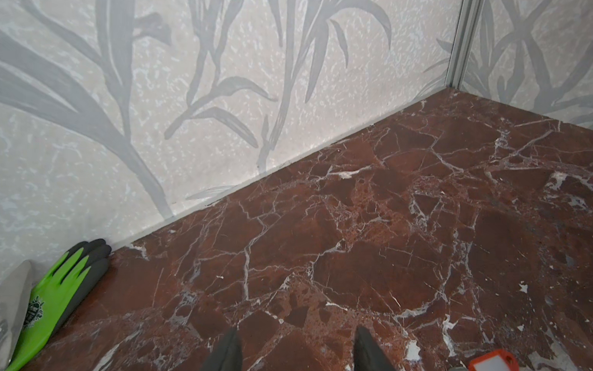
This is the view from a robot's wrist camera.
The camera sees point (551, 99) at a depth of 23.4 in.
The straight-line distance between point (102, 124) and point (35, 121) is 2.8 in.
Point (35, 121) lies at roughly 13.5 in from the camera.
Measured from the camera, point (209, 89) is 17.3 in away.
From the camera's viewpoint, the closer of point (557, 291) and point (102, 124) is point (557, 291).
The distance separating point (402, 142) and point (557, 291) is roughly 13.1 in.
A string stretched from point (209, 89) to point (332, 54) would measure 10.2 in.
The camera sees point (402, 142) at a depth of 21.6 in.
